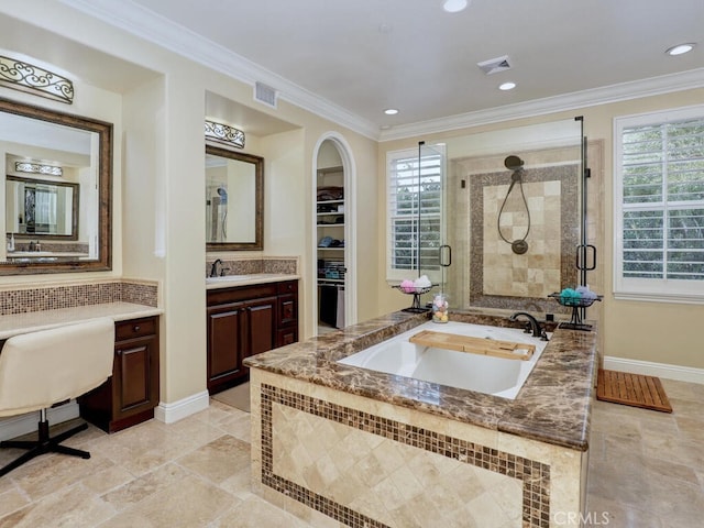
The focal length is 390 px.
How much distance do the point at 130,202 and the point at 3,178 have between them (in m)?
0.70

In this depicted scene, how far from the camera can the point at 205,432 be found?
253 cm

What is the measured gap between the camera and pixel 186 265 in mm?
2773

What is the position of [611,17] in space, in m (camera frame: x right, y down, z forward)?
(1.65, -1.57, 2.48)

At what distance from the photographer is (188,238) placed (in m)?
2.79

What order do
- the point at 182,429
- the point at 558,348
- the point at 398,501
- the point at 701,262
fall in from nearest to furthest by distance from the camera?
the point at 398,501 < the point at 558,348 < the point at 182,429 < the point at 701,262

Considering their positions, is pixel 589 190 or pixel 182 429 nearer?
pixel 182 429

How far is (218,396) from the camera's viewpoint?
3135 millimetres

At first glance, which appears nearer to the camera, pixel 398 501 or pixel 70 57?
pixel 398 501

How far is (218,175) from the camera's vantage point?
3.76 meters

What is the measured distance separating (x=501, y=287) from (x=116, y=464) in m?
3.20

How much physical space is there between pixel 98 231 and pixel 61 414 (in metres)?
1.28

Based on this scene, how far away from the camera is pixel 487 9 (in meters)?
2.40

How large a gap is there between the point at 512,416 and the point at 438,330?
5.60 feet

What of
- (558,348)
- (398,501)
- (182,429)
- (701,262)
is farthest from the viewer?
(701,262)

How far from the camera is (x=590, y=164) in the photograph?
12.2 feet

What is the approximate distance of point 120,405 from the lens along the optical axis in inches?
98.2

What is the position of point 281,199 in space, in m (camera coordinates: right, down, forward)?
(-0.73, -0.67, 4.04)

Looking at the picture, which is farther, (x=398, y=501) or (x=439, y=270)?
(x=439, y=270)

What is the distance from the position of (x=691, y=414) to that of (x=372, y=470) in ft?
8.85

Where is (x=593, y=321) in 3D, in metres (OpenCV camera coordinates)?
(1.73, 0.41, 2.80)

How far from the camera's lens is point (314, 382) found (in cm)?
161

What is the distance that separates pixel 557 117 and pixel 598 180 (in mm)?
787
